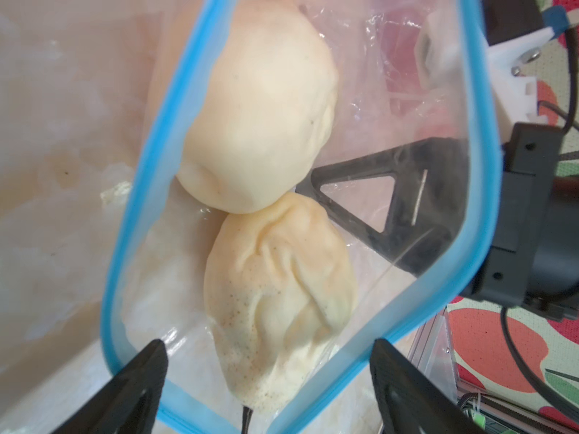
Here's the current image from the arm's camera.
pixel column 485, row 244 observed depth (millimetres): 89
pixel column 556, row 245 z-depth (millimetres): 93
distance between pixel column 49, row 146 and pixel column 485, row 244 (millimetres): 160
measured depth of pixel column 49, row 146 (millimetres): 83
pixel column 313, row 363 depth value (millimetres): 111
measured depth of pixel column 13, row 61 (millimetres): 75
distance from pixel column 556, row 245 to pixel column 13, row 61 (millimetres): 198
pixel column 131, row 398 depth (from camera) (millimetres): 68
